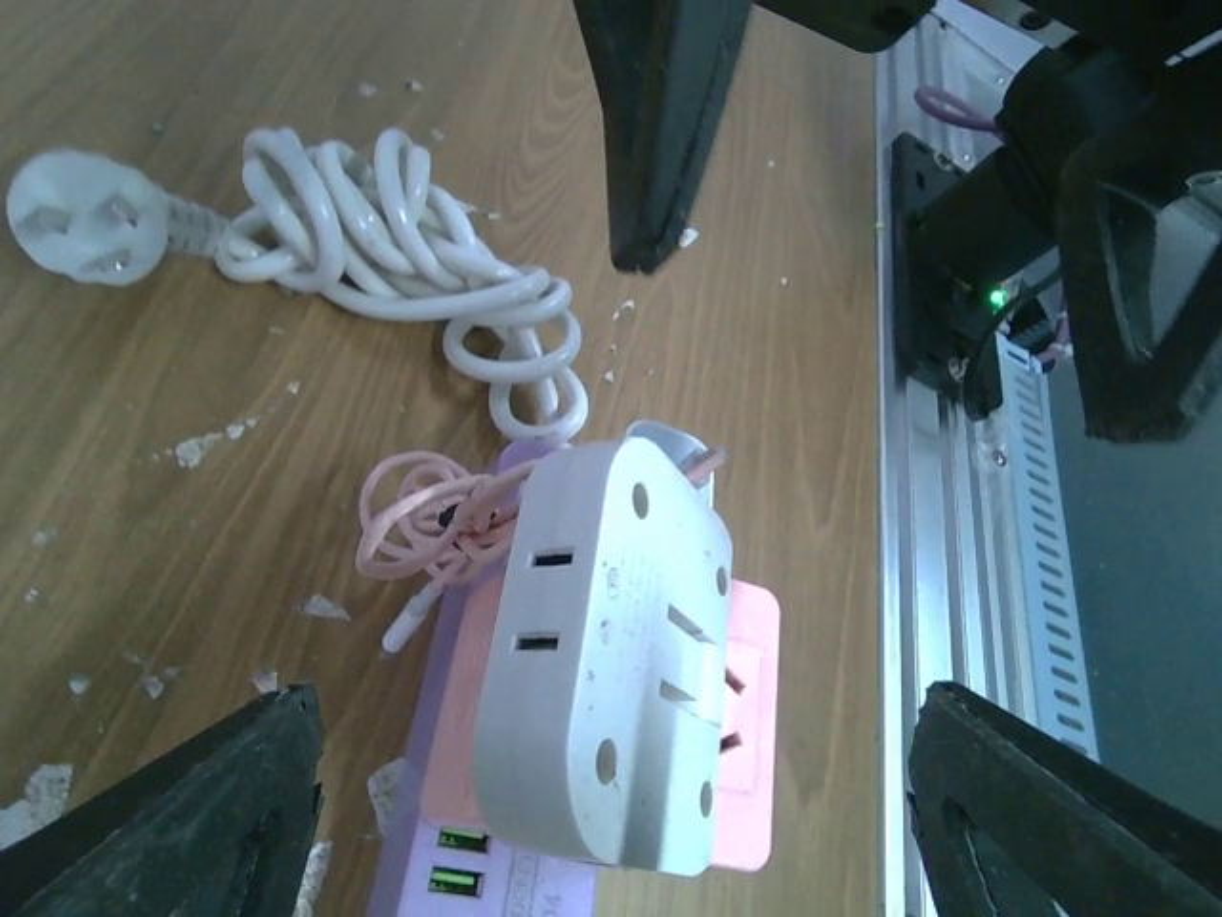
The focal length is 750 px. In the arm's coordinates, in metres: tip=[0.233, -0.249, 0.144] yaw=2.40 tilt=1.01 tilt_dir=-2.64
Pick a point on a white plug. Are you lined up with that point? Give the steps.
White plug: at (604, 677)
Going straight down, the gripper lands at: (595, 740)
Offset right in the image ≈ 0.001 m
Offset up in the image ≈ 0.009 m
Image right, in the arm's axes = (cos(yaw), sin(yaw)) = (cos(2.40), sin(2.40)) = (-0.737, 0.675)
Image up, in the arm's axes = (-sin(yaw), cos(yaw)) = (-0.675, -0.737)
Move = offset right · image right + offset up · image up = 0.001 · (-0.737, 0.675) + 0.009 · (-0.675, -0.737) = (-0.007, -0.006) m
New position = tip + move = (0.233, -0.249) + (-0.007, -0.006) = (0.226, -0.255) m
Distance to move = √((-0.007)² + (-0.006)²) = 0.009 m
Lined up (within 0.02 m)? 0.009 < 0.02, so yes
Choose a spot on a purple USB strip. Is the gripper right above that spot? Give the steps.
Purple USB strip: at (524, 883)
Going straight down, the gripper lands at: (595, 740)
Offset right in the image ≈ 0.028 m, after correcting for the viewing angle (in raw pixels, the point is left of the landing spot)
Offset up in the image ≈ -0.018 m
Image right, in the arm's axes = (cos(yaw), sin(yaw)) = (cos(2.40), sin(2.40)) = (-0.737, 0.675)
Image up, in the arm's axes = (-sin(yaw), cos(yaw)) = (-0.675, -0.737)
Move = offset right · image right + offset up · image up = 0.028 · (-0.737, 0.675) + (-0.018) · (-0.675, -0.737) = (-0.008, 0.032) m
New position = tip + move = (0.233, -0.249) + (-0.008, 0.032) = (0.225, -0.217) m
Distance to move = √((-0.008)² + 0.032²) = 0.033 m
Lined up (within 0.02 m)? 0.033 ≥ 0.02, so no
